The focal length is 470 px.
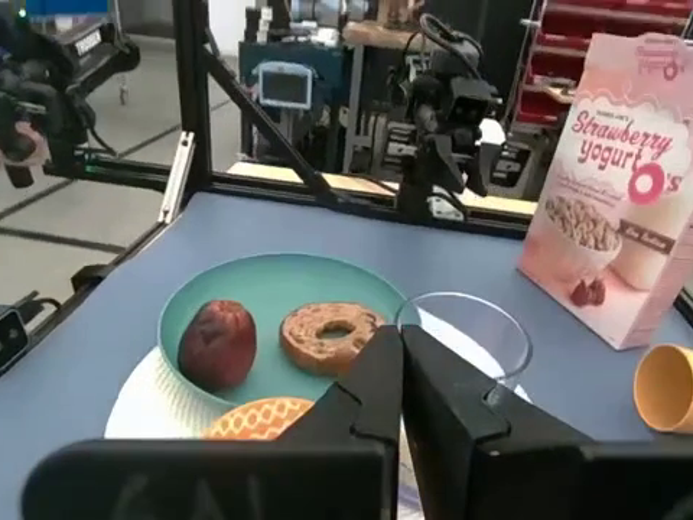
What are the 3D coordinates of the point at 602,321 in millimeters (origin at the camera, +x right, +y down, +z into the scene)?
(292, 70, 522)

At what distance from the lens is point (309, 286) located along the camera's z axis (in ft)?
1.766

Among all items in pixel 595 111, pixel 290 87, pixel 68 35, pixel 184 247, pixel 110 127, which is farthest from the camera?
pixel 110 127

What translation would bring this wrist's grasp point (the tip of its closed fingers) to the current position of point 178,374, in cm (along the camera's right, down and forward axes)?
(-14.6, 7.2, 26.1)

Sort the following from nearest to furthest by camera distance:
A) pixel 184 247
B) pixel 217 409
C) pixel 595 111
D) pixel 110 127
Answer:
1. pixel 217 409
2. pixel 595 111
3. pixel 184 247
4. pixel 110 127

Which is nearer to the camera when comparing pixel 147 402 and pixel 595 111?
pixel 147 402

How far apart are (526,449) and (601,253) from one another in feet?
1.794

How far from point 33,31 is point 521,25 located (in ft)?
13.352

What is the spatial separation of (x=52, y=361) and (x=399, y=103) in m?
0.503

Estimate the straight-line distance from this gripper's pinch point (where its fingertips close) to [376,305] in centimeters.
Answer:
40.1

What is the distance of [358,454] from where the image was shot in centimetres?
3.3

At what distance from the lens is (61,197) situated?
2.683 metres

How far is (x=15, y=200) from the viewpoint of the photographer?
261.4 centimetres

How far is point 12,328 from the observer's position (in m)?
0.415

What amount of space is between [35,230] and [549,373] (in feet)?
8.480

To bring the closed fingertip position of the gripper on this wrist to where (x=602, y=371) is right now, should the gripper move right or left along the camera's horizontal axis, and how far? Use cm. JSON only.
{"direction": "right", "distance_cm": 25.5}

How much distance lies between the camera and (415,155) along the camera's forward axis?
0.559 metres

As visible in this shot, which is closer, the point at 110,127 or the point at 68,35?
the point at 68,35

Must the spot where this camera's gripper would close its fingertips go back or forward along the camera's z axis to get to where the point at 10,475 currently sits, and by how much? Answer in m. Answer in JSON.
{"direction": "forward", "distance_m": 0.220}

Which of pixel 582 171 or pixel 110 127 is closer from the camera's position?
pixel 582 171

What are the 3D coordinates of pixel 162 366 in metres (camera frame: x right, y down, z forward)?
(-0.170, 0.098, 0.430)

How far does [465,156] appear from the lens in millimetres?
550

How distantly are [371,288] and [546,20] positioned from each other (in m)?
4.249

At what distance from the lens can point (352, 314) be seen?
479 mm

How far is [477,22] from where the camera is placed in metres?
3.876

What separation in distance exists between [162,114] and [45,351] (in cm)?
403.2

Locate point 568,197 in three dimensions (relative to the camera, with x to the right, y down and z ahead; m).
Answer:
(0.270, -0.077, 0.561)
